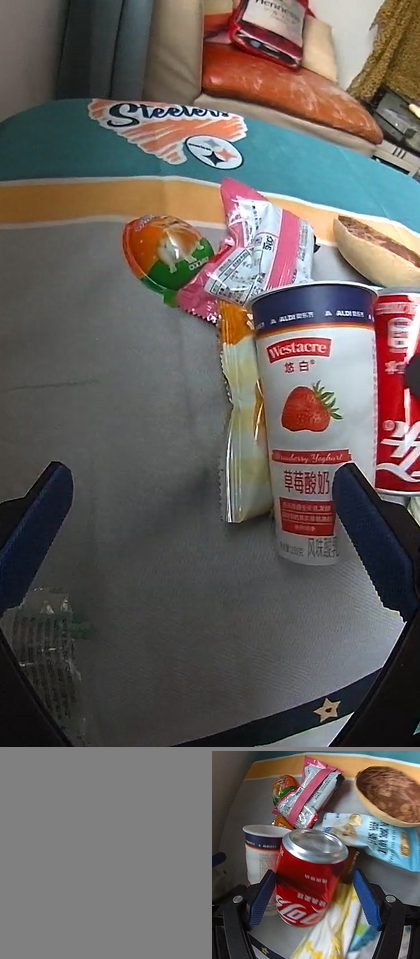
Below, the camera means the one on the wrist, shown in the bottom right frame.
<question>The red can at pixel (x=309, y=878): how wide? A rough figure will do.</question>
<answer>about 5 centimeters</answer>
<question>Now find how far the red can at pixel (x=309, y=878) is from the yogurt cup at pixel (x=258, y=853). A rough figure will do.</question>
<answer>about 6 centimeters</answer>
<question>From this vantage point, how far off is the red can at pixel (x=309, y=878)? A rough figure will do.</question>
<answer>about 10 centimeters</answer>
